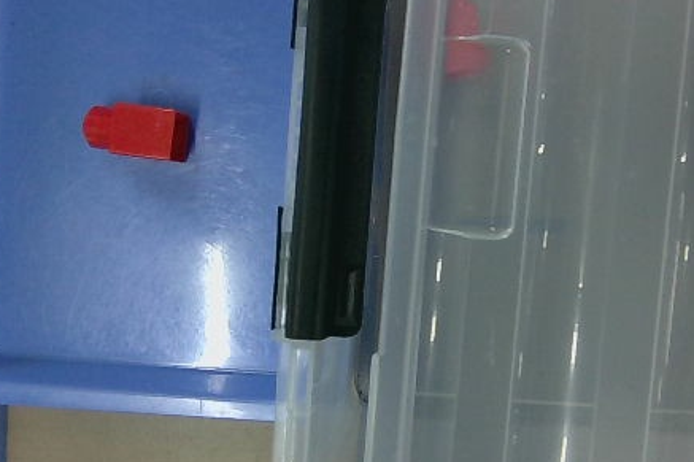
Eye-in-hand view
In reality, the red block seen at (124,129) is 3.1 cm wide.
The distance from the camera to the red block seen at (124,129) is 44.3 cm.
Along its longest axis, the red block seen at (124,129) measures 6.3 cm.
